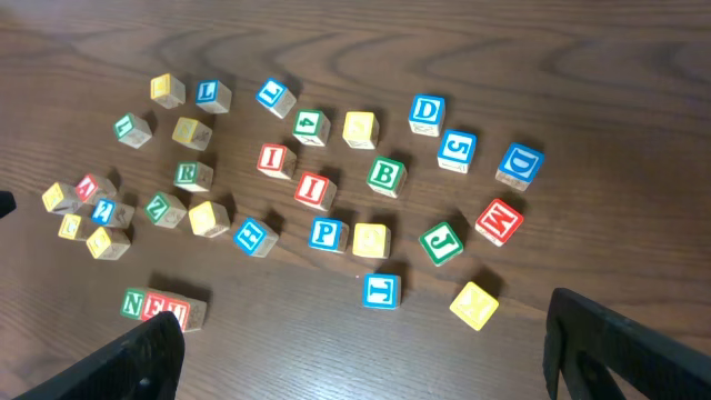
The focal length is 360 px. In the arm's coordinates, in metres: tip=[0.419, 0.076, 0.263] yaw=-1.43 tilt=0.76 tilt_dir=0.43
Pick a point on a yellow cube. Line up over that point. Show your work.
Yellow cube: pixel (474, 306)
Where the gripper would land: (425, 315)
Gap right in the image: about 0.044 m
Gap up in the image: about 0.008 m
Image right, in the arm's axes = (cos(yaw), sin(yaw)) = (cos(-1.43), sin(-1.43)) = (0.140, -0.990)
Image up, in the arm's axes = (-sin(yaw), cos(yaw)) = (0.990, 0.140)
Move = gap right * image right + gap up * image up = 0.044 * (0.140, -0.990) + 0.008 * (0.990, 0.140) = (0.014, -0.042) m
New position = tip + move = (0.419, 0.076) + (0.014, -0.042) = (0.433, 0.034) m
Length of the move = sqrt(0.014^2 + (-0.042)^2) = 0.044 m
Lined up to begin with (within 0.02 m)? 0.044 >= 0.02, so no
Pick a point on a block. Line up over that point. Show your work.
Block: pixel (500, 221)
Where the gripper would land: (425, 315)
Gap right in the image: about 0.071 m
Gap up in the image: about 0.080 m
Image right, in the arm's axes = (cos(yaw), sin(yaw)) = (cos(-1.43), sin(-1.43)) = (0.140, -0.990)
Image up, in the arm's axes = (-sin(yaw), cos(yaw)) = (0.990, 0.140)
Move = gap right * image right + gap up * image up = 0.071 * (0.140, -0.990) + 0.080 * (0.990, 0.140) = (0.089, -0.059) m
New position = tip + move = (0.419, 0.076) + (0.089, -0.059) = (0.508, 0.017) m
Length of the move = sqrt(0.089^2 + (-0.059)^2) = 0.107 m
Lined up to begin with (within 0.02 m)? 0.107 >= 0.02, so no
